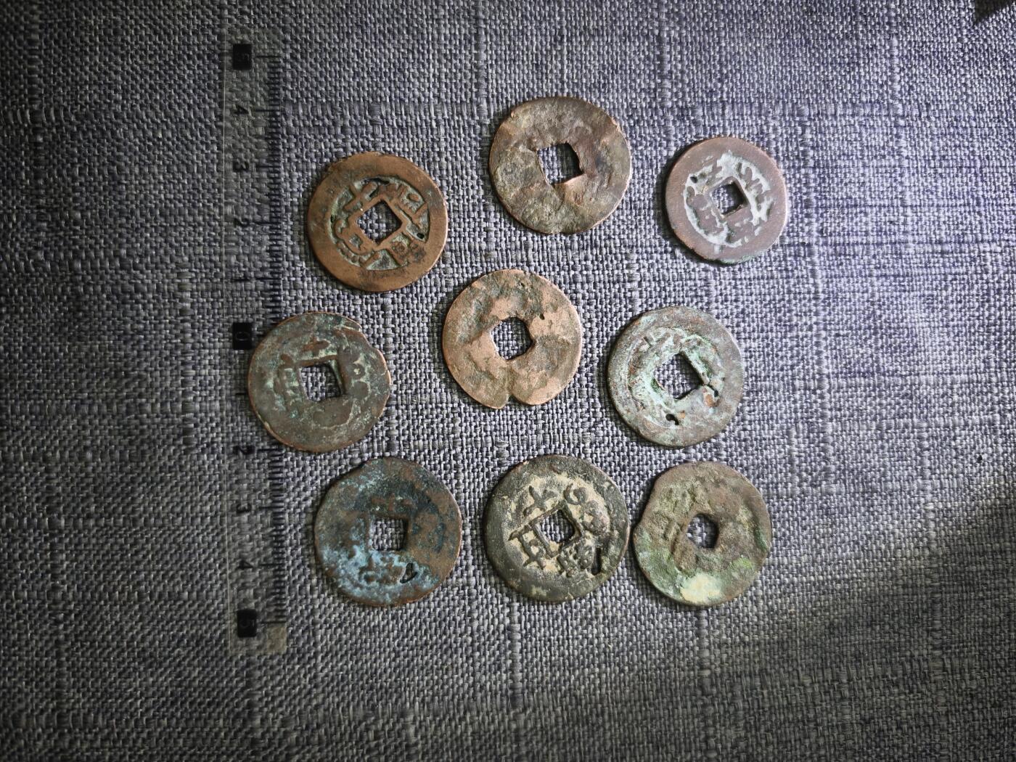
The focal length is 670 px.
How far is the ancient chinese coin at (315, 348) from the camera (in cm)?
11.9
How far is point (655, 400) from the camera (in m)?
0.12
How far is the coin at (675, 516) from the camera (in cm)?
12.6
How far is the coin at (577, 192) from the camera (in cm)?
12.5
